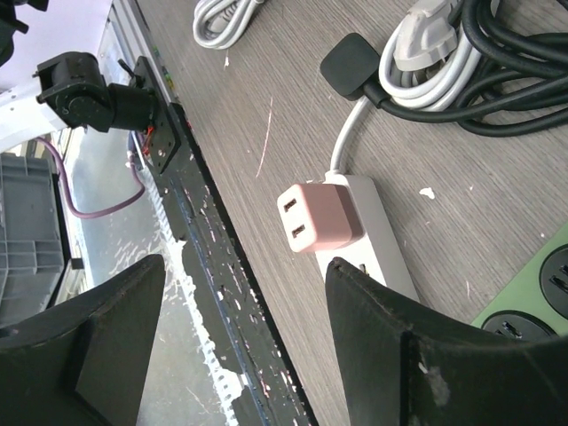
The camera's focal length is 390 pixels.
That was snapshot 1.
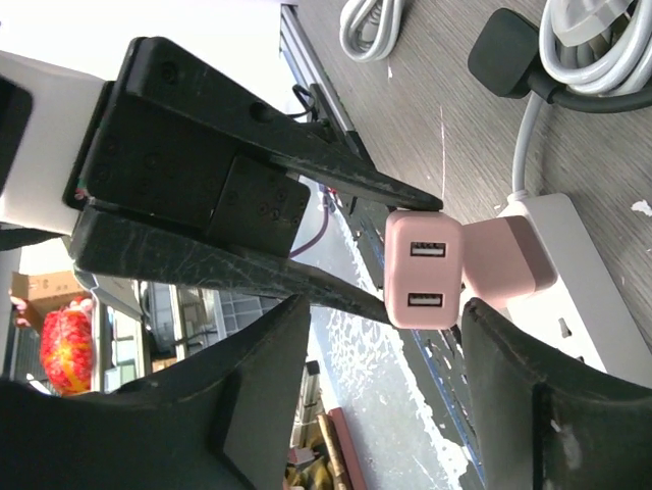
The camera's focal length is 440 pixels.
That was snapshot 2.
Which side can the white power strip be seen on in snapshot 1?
Right.
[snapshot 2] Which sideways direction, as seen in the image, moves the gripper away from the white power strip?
Left.
